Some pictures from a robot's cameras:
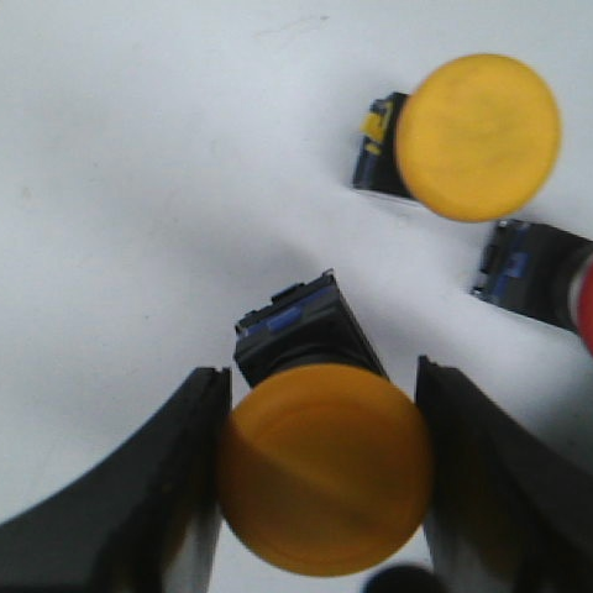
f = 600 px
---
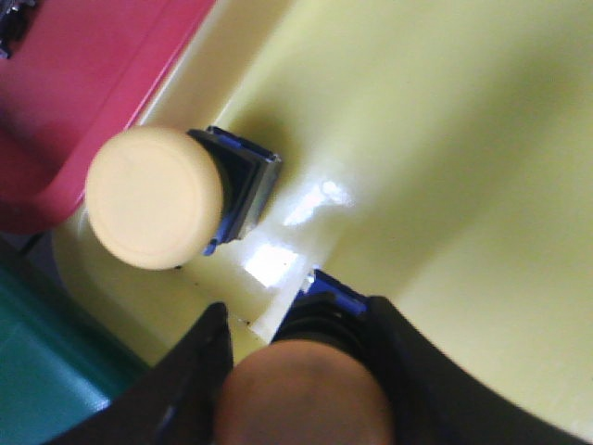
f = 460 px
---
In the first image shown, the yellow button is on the right.
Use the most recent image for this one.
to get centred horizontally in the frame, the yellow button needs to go right.
